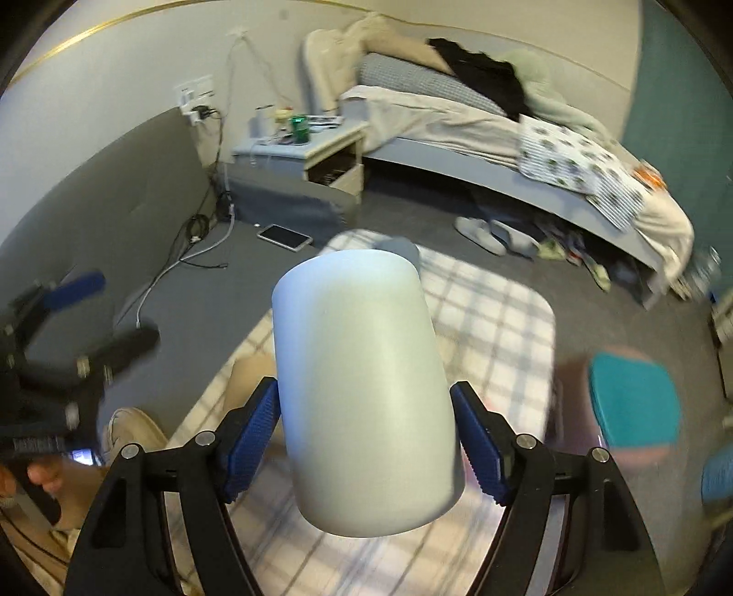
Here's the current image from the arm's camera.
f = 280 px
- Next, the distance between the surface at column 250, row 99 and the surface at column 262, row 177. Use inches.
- ~20.3 inches
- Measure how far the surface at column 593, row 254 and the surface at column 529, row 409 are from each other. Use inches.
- ~59.1 inches
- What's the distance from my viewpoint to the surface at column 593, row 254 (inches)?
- ~47.8 inches
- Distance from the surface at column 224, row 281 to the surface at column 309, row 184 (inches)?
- ~14.4 inches
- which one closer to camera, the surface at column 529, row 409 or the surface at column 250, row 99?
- The surface at column 529, row 409
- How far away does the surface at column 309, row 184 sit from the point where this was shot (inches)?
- ~29.5 inches
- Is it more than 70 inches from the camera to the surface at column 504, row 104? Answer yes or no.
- No
